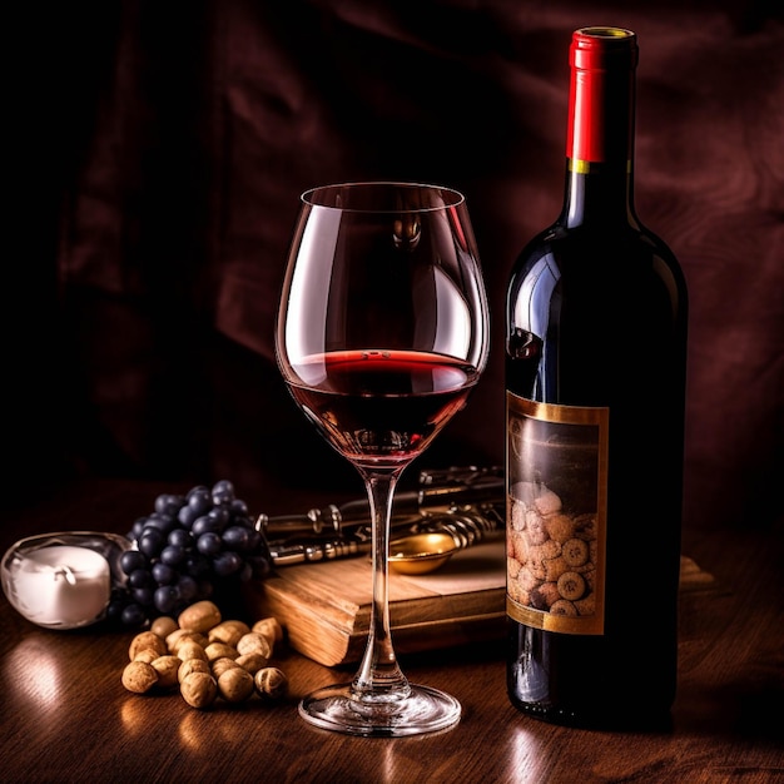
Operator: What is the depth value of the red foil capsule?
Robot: Roughly 96.3 cm.
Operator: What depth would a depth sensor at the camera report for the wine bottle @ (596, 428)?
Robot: The wine bottle @ (596, 428) sits about 98.5 cm away.
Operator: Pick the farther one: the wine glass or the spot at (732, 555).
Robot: The farther one is the spot at (732, 555).
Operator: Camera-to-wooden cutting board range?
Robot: Depth: 111.3 cm.
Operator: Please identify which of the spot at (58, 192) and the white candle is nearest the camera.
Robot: The white candle is nearer the lens.
